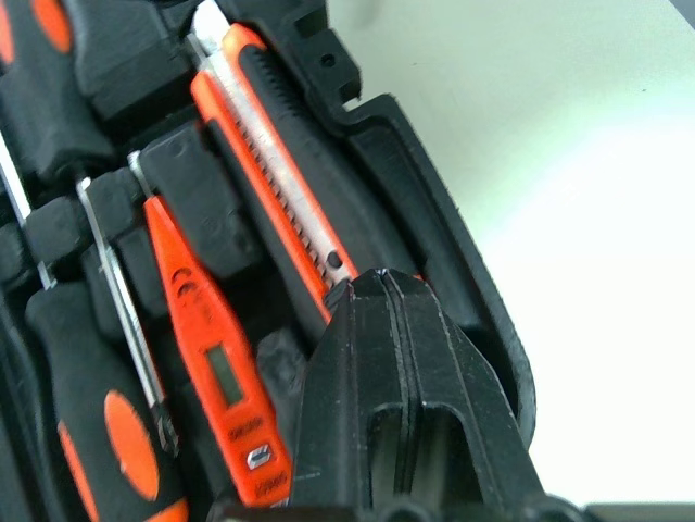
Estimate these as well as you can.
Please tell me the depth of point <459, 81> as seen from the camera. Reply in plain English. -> I'd estimate 14.5 centimetres.
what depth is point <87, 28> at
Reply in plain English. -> Roughly 14.5 centimetres from the viewpoint.
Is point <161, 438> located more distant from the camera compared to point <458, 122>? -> No
